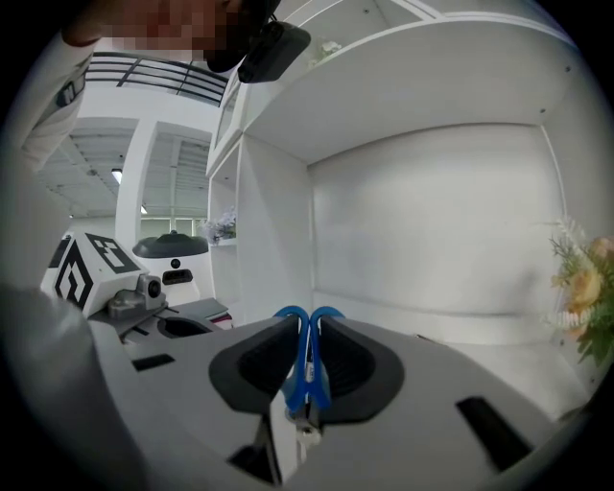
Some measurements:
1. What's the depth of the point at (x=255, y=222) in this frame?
0.315 meters
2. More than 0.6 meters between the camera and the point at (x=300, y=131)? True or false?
False
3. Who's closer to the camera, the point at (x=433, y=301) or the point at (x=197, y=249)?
The point at (x=433, y=301)
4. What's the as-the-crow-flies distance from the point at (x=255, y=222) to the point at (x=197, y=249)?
0.709 meters
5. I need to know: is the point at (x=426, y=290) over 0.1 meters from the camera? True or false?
True
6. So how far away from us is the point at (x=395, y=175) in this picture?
0.307 meters
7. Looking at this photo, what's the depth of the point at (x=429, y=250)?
0.271 meters
